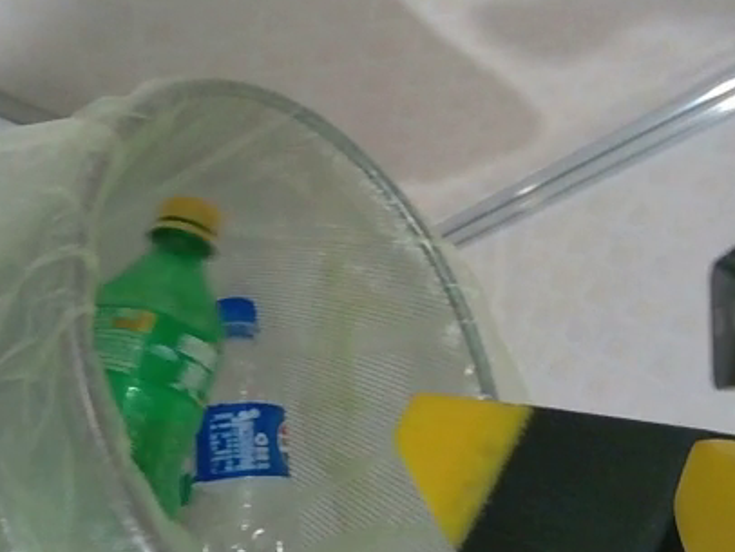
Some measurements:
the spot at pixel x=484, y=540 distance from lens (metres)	0.157
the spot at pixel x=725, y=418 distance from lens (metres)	0.728
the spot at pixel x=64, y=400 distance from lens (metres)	0.198
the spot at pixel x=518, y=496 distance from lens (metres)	0.156
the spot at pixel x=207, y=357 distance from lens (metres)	0.327
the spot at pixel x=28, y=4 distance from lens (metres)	0.500
